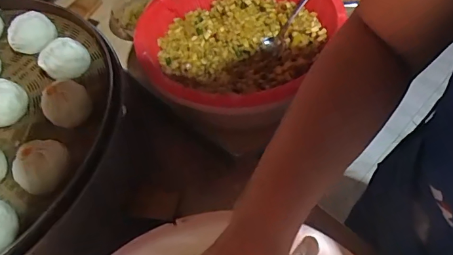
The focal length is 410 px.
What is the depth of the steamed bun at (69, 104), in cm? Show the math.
Opposite edges: (40, 104), (92, 104)
True size ≈ 6.8 cm
Size in pixels = 92 - 40 = 52 px
Depth = focal length × true size / size in pixels = 410 × 6.8 / 52 = 53.6 cm
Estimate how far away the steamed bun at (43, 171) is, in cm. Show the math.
Opposite edges: (11, 167), (68, 167)
True size ≈ 6.7 cm
Size in pixels = 68 - 11 = 57 px
Depth = focal length × true size / size in pixels = 410 × 6.7 / 57 = 48.2 cm
